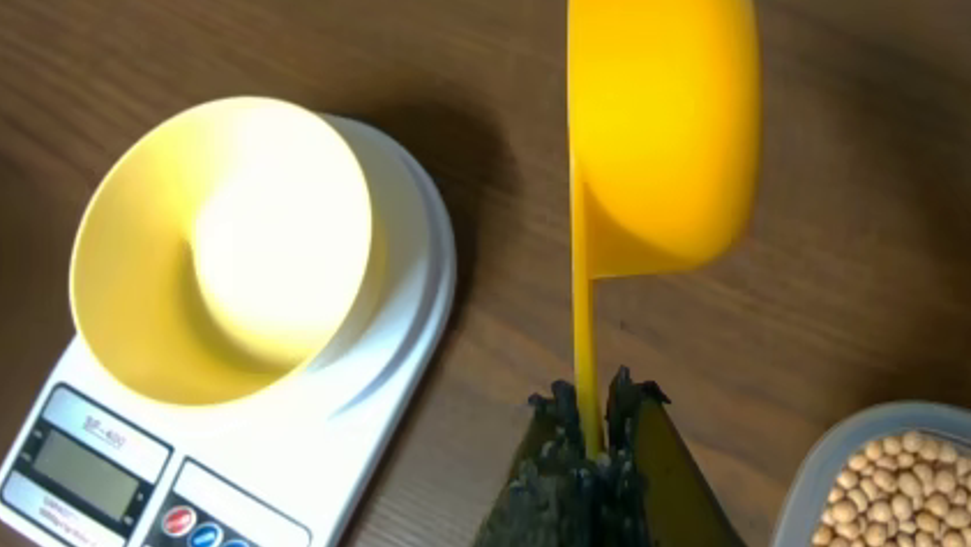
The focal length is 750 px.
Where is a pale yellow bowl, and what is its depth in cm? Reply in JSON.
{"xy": [227, 271], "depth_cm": 31.7}
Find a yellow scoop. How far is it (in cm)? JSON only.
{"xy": [663, 40], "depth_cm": 10.6}
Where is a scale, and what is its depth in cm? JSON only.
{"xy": [192, 501], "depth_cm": 30.8}
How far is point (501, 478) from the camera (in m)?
0.32
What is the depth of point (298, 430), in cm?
30.9
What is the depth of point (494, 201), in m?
0.36
